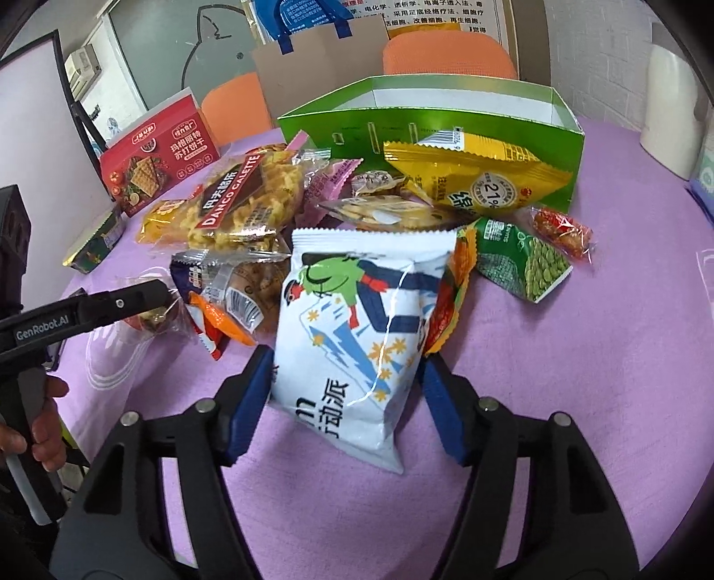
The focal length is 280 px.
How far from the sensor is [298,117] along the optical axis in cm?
22.9

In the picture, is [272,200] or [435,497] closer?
[435,497]

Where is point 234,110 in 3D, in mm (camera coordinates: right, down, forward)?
(-395, -609, 790)

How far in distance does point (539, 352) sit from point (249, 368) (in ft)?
0.440

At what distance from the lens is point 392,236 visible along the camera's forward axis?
0.359 feet

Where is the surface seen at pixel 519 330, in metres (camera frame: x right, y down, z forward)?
(0.091, 0.026, 0.120)

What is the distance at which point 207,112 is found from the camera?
0.814m

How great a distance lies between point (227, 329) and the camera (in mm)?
126

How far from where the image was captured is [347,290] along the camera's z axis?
4.05 inches

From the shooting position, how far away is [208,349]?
0.534ft

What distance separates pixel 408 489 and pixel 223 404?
83mm

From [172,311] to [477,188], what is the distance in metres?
0.207

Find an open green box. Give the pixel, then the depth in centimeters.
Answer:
[446, 121], 16.3 centimeters

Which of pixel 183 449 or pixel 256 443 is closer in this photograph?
pixel 183 449

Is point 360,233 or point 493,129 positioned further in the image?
point 493,129

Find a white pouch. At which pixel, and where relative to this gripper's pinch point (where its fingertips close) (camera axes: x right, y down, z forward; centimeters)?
(358, 330), offset (0.4, -1.9, -3.4)

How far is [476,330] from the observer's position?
12.8 cm

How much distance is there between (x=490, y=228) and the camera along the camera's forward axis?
0.128 meters

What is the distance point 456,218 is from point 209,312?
5.91 inches
